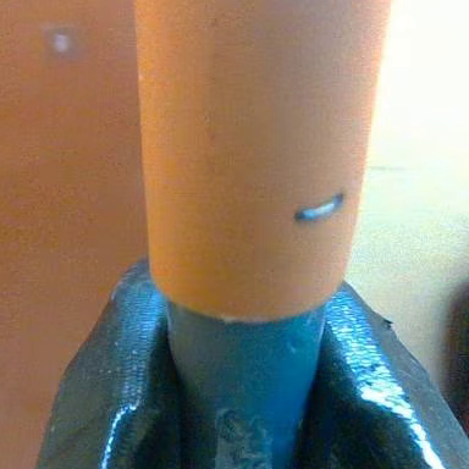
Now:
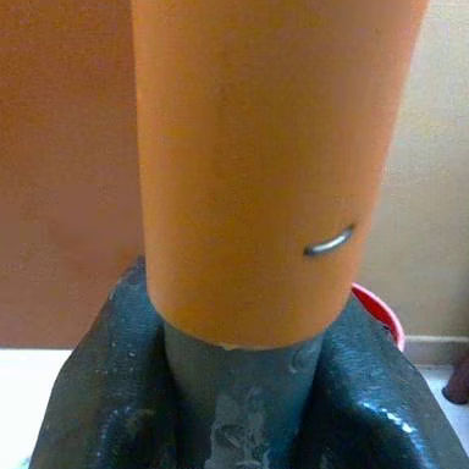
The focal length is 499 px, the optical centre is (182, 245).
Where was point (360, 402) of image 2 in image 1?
on the gripper
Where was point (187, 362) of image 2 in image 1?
on the gripper
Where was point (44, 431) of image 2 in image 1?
on the gripper
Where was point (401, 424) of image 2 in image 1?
on the gripper
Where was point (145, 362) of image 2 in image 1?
on the gripper
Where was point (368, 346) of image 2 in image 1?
on the gripper
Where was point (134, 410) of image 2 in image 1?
on the gripper
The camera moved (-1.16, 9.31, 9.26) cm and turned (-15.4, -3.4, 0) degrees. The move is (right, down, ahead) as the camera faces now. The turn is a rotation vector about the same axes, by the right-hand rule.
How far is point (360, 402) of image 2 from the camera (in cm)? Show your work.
Same point in image 1: it moves with the camera, so can't triangulate
Estimated depth: about 5.9 cm
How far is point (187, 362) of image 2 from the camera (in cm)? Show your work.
Same point in image 1: it moves with the camera, so can't triangulate
Estimated depth: about 6.2 cm
